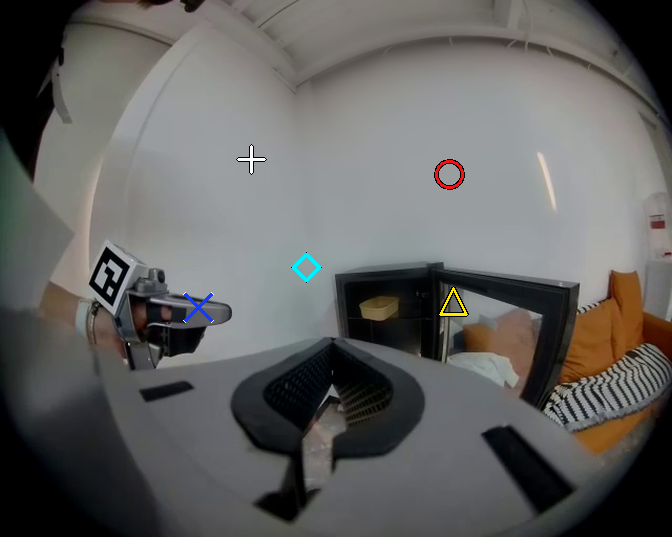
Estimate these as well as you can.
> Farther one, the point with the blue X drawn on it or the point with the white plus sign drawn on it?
point with the white plus sign drawn on it
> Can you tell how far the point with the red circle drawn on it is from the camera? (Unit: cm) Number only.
68.4
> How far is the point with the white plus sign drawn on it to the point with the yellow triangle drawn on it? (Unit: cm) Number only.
105.9
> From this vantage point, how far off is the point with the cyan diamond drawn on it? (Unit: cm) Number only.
99.6
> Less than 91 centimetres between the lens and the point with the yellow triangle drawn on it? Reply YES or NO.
YES.
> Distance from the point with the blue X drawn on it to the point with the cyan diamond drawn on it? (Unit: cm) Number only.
83.8
